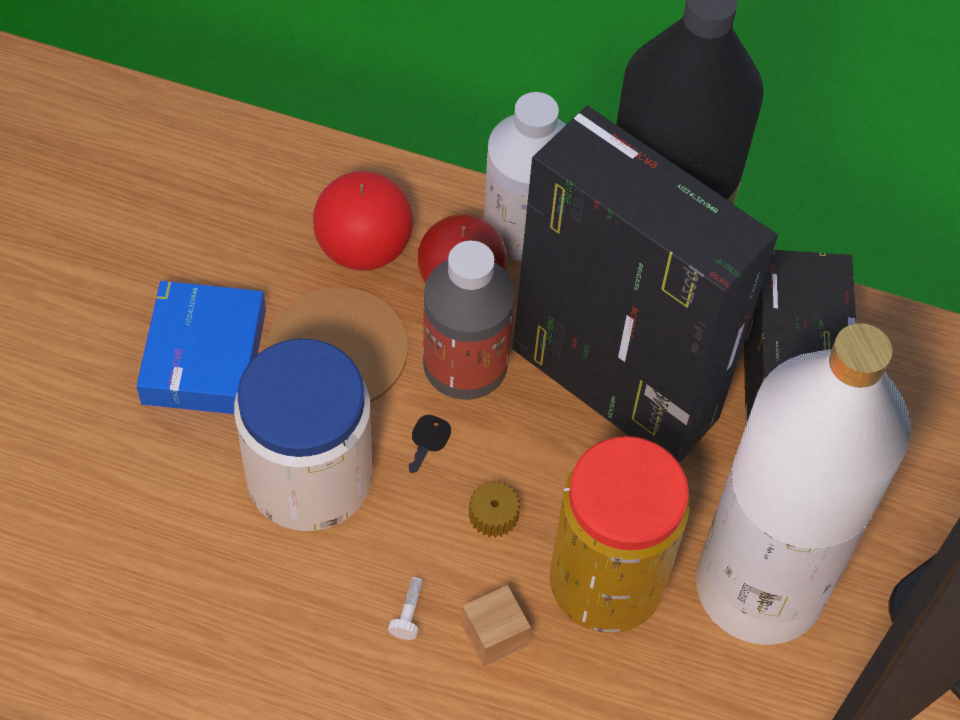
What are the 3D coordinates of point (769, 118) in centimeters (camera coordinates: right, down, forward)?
(40.4, -33.7, 247.7)

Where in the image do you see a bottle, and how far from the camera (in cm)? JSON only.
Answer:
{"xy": [803, 487], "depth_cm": 97.9}

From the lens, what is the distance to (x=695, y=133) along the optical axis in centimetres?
108.5

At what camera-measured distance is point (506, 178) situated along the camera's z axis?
4.065 ft

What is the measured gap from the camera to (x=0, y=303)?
1.284 metres

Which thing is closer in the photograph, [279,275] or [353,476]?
[353,476]

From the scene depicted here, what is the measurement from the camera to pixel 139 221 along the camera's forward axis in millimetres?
1324

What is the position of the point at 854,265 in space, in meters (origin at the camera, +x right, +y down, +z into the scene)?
(0.498, -0.126, 2.357)

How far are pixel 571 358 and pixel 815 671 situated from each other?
266 mm

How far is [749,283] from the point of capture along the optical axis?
1.074m

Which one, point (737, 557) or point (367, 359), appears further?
point (367, 359)

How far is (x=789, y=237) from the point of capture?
2.376 metres

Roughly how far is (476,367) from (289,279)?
174 mm

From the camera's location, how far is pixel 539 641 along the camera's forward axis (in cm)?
116.8

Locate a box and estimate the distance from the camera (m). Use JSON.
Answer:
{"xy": [199, 346], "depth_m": 1.239}

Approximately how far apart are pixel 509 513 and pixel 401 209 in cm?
23.7

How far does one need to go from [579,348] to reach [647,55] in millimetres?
216

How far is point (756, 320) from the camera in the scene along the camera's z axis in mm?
1236

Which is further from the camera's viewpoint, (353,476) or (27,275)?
(27,275)
